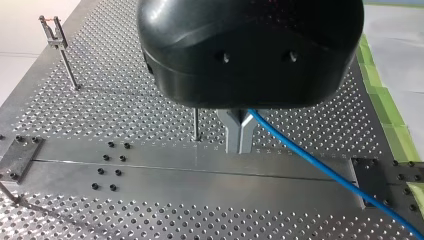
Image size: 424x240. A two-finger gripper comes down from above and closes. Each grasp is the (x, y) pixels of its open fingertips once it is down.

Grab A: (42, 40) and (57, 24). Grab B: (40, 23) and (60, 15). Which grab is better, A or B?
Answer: A

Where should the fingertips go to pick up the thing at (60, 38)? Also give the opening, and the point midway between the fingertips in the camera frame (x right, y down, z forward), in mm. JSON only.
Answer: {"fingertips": [[34, 37], [73, 27]], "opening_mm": 70, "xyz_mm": [-305, -184, 577]}

